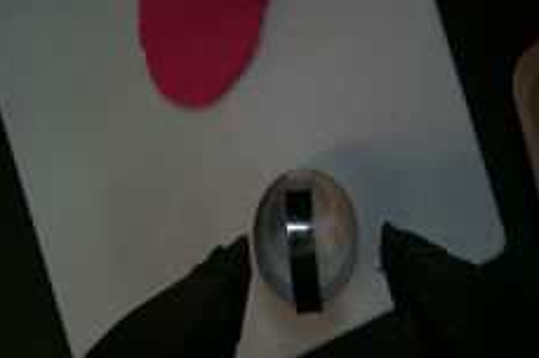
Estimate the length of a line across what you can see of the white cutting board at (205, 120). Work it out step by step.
Physical size ≈ 26.8 cm
Edges: (22, 174), (447, 50)
Size in pixels = √((447 - 22)² + (174 - 50)²) = 443 px
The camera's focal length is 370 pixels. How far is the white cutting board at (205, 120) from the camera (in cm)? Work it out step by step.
Depth = focal length × physical size / size in pixels = 370 × 26.8 / 443 = 22.4 cm
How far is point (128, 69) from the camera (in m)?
0.227
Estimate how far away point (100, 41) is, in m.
0.227
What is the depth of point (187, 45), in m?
0.221
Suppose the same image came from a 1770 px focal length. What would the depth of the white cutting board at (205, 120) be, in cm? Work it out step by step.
Depth = focal length × physical size / size in pixels = 1770 × 26.8 / 443 = 107.1 cm
